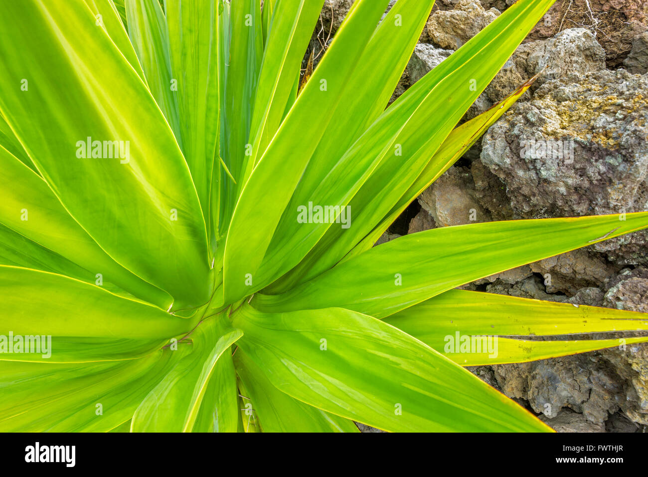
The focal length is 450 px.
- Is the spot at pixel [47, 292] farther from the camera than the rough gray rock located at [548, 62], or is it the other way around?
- Seen from the camera, of the spot at pixel [47, 292] and the rough gray rock located at [548, 62] the further one is the rough gray rock located at [548, 62].
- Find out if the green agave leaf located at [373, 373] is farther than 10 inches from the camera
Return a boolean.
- true
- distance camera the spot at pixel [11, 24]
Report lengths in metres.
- The spot at pixel [11, 24] lies at roughly 0.403 metres from the camera.
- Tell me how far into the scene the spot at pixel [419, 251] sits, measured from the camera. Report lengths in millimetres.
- The depth of the spot at pixel [419, 251] is 688 millimetres.
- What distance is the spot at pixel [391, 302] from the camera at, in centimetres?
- Seen from the camera, the spot at pixel [391, 302] lies at a depth of 65.1 centimetres.
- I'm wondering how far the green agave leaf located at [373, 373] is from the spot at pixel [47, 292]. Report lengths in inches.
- The distance of the spot at pixel [47, 292] from the green agave leaf located at [373, 373] is about 14.8 inches.
